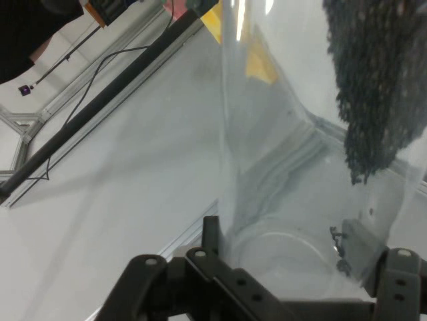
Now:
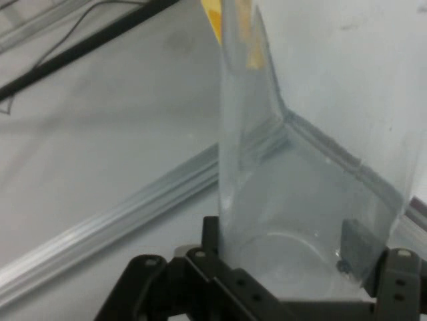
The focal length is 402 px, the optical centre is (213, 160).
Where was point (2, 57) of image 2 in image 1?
[52, 121]
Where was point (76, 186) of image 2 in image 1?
[132, 231]
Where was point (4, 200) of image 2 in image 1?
[70, 256]
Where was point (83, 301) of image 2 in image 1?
out of view
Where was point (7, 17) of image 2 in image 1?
[51, 84]
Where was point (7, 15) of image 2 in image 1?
[50, 82]
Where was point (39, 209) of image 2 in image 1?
[102, 260]
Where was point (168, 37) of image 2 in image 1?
[194, 67]
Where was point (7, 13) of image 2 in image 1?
[49, 80]
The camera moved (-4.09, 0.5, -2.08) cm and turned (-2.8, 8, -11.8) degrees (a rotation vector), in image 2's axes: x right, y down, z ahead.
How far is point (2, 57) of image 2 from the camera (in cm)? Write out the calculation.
Match in image 1: (52, 121)
Lens distortion: small
With the camera's turn undone = (52, 121) rotated by (2.8, -8, 11.8) degrees = (-4, 57)
Shift in x = -4 − 2 = -6 px, too small to triangulate
Depth ≈ 317.0 cm
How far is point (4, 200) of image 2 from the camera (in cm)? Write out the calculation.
Match in image 1: (70, 256)
Lens distortion: small
With the camera's turn undone = (70, 256) rotated by (2.8, -8, 11.8) degrees = (-11, 202)
Shift in x = -11 − 4 = -15 px
Pixels from centre = -11 − 213 = -224 px
Depth = (focal length × move right − pixels from centre × move ahead) ÷ shift = (402 × (-4.09) − (-224) × (-2.08)) ÷ (-15) = (-1644.18 − 465.92) ÷ (-15) = -2110.1 ÷ (-15) = 140.7 cm
